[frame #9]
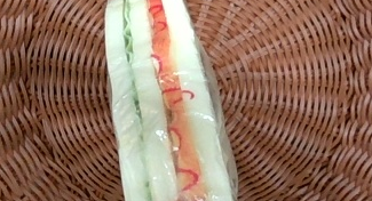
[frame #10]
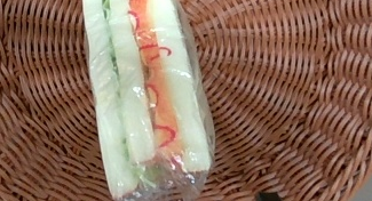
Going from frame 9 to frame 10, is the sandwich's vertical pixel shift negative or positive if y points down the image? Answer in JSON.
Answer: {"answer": "negative"}
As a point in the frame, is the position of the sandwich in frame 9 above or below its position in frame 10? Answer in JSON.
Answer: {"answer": "below"}
